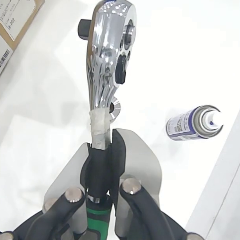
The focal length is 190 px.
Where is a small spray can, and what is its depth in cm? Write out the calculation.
Position in the image: (193, 123)
Edge pixels: (192, 109), (195, 139)
Span in the image = sqrt((195 - 192)**2 + (139 - 109)**2) = 30 px
Physical span ~ 4.2 cm
Distance from the camera = focal length * physical span / span in the image = 190 * 4.2 / 30 = 26.6 cm
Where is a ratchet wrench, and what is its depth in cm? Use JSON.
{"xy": [109, 57], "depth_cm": 10.2}
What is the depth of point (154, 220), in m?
0.074
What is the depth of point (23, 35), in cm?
32.7
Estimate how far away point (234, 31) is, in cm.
34.9
